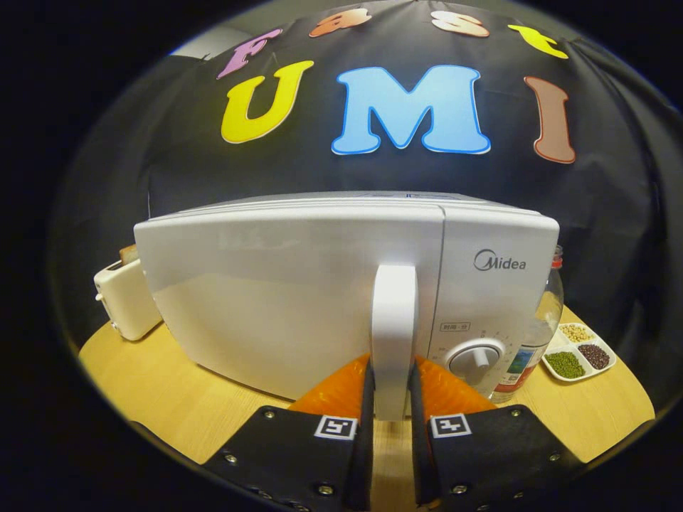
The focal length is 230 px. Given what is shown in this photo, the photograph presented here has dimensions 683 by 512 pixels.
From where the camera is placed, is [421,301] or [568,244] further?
[568,244]

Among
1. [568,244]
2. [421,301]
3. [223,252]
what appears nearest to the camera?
[421,301]

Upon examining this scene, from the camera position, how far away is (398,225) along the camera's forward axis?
102 millimetres

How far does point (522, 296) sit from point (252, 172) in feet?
2.103

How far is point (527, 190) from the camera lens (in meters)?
0.360

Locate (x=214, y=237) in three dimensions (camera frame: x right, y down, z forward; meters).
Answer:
(-0.082, -0.014, 0.133)

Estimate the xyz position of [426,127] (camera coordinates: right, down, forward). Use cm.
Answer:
(16.0, -31.5, 39.8)

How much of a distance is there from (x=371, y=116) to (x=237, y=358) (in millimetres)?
545

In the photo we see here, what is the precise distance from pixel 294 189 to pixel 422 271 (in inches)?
19.63

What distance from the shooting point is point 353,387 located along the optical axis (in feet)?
0.319

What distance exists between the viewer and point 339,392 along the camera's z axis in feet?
0.307

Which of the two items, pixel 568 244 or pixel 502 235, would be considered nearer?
pixel 502 235

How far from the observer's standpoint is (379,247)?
108mm

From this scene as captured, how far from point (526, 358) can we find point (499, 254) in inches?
5.54

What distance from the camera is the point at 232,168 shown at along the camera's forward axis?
1.885 ft

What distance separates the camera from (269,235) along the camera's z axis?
0.397ft

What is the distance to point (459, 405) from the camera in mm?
70
